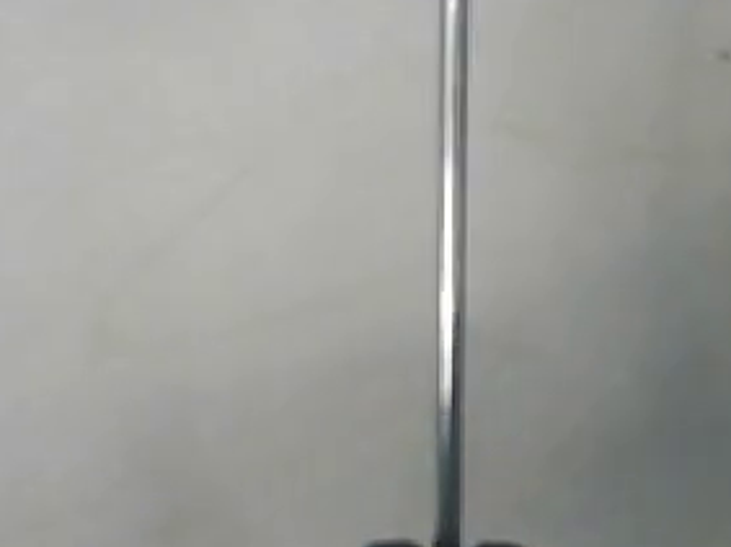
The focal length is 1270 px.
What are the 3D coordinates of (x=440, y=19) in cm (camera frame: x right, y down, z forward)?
(1.0, -3.5, 17.5)

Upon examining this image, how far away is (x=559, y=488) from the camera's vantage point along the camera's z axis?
184 mm

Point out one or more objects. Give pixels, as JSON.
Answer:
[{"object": "skewer", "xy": [450, 199]}]

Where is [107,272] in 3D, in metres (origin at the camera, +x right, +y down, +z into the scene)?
(-0.033, 0.000, 0.165)

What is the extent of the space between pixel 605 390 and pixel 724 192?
35 mm

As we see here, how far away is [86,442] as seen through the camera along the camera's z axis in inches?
6.50

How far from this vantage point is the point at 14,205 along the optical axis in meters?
0.161

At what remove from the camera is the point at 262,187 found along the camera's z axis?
170 millimetres

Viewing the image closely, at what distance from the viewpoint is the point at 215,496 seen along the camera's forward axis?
0.170 m

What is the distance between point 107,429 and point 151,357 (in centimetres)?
1.1

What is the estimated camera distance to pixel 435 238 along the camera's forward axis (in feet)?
0.580

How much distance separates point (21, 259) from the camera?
0.531ft

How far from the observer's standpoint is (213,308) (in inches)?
6.64

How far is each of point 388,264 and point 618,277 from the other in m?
0.036

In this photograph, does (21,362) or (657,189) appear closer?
(21,362)

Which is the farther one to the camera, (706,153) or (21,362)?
(706,153)

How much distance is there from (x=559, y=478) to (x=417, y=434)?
0.076 feet
